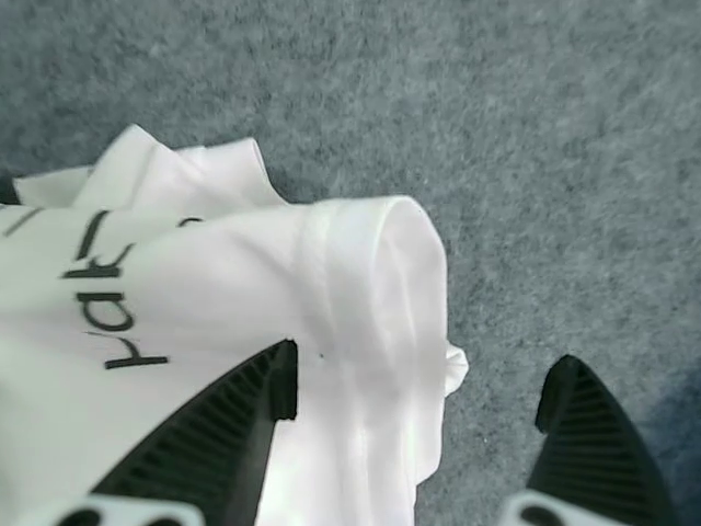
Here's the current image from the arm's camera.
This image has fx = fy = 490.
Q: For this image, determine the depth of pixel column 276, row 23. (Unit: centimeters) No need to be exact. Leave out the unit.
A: 18
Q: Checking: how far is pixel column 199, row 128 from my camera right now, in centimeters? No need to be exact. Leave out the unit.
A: 18
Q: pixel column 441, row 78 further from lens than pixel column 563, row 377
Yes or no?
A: yes
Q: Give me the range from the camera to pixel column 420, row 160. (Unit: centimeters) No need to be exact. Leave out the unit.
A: 18
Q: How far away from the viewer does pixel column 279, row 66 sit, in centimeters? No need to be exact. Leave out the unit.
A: 18
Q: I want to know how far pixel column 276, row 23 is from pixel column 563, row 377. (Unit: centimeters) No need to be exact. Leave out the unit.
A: 15
